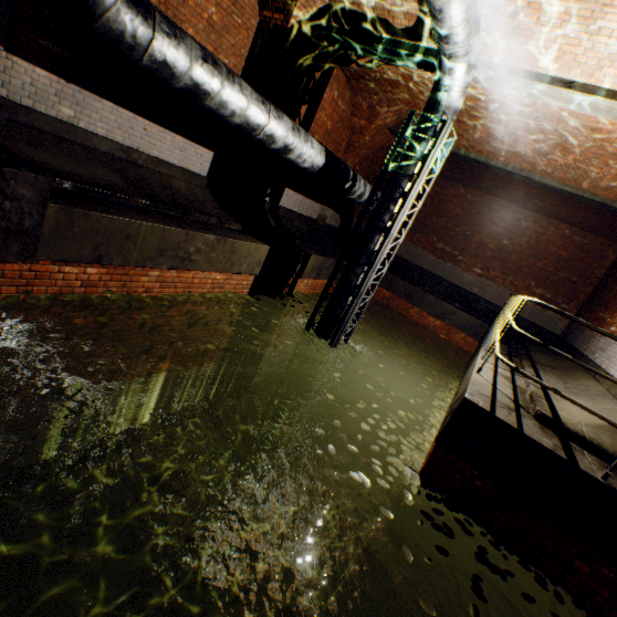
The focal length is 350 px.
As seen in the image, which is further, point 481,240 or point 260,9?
point 481,240

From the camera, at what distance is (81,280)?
4.73m

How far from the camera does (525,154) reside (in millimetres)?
9394

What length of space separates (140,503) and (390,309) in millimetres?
11078

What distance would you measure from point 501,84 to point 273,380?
9.19 m

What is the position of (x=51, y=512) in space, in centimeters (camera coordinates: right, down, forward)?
(-404, 322, 546)

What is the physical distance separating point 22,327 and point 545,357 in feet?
37.3

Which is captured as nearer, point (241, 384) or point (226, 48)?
point (226, 48)

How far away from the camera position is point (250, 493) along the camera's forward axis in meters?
7.91

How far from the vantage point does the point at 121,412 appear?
6.64 metres

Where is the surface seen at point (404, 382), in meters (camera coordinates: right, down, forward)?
(3.94, 3.05, 14.50)

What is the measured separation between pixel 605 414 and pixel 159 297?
7139 millimetres

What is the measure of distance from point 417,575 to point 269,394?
7073mm

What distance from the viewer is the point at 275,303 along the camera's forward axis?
931cm

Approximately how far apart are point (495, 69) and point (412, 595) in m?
8.00

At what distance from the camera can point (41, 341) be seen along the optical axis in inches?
185

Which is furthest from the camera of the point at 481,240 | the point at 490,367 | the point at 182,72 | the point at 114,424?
the point at 481,240

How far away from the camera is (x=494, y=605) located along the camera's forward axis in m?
4.09

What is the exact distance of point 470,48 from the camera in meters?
5.46

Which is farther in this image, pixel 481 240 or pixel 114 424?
pixel 481 240

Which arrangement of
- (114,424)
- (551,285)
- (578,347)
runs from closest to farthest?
(114,424)
(578,347)
(551,285)

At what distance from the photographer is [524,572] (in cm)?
393

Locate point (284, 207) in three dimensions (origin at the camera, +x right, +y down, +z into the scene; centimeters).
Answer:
(-75, -320, 1134)
